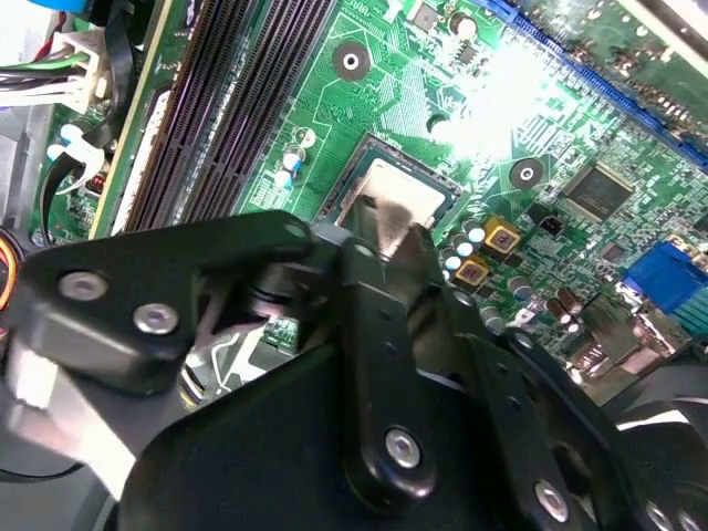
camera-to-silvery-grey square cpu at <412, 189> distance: 16.1 centimetres
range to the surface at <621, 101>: 13.8 centimetres
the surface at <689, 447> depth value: 13.7 centimetres
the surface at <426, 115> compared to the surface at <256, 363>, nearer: The surface at <426, 115>
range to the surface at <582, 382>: 21.2 centimetres
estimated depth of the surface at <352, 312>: 8.9 centimetres
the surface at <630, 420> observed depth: 15.5 centimetres
